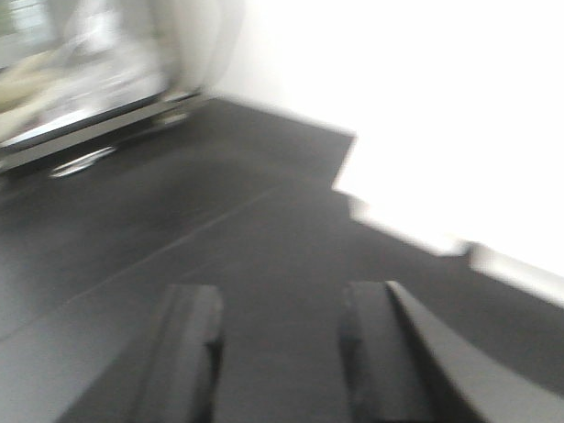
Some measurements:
larger camera distance the surface at x=137, y=46 or the surface at x=268, y=413: the surface at x=137, y=46
the surface at x=352, y=118/the surface at x=225, y=108 farther from lens: the surface at x=225, y=108
the surface at x=558, y=259 z distance from camera: 43 cm
dist the surface at x=352, y=118 to the surface at x=494, y=370: 75 cm
the surface at x=128, y=385 depth (from camera): 8 cm
